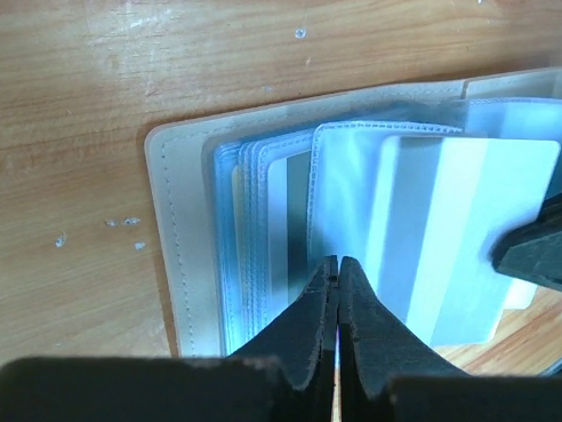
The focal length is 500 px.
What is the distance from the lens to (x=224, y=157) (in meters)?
0.128

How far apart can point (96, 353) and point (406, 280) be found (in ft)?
0.298

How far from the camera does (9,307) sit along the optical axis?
0.119 m

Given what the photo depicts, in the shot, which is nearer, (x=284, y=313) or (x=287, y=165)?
(x=284, y=313)

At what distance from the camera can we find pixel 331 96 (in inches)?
5.46

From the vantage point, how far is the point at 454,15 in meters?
0.150

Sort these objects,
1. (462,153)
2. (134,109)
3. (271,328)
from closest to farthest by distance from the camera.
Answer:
1. (271,328)
2. (134,109)
3. (462,153)

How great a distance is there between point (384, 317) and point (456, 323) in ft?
0.263

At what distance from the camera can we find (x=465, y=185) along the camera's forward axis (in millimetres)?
141

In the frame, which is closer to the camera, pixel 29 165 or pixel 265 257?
pixel 29 165

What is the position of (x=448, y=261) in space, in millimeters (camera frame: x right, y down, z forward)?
(53, 16, 152)

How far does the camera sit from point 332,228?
0.476 ft

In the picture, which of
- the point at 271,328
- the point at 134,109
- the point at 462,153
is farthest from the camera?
the point at 462,153

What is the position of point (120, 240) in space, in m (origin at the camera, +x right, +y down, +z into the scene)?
(-0.039, 0.007, 0.126)

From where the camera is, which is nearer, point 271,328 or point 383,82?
point 271,328

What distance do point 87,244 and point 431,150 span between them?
9.2 cm

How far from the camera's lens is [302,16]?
0.407 feet

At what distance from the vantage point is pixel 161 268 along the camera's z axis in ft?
0.444

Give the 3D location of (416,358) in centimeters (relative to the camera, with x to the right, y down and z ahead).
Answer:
(2.1, 2.3, 7.6)

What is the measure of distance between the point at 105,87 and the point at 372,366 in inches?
3.12

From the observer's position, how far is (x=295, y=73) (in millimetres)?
130

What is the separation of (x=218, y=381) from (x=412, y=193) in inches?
4.63

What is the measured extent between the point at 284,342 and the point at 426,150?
7.6 centimetres
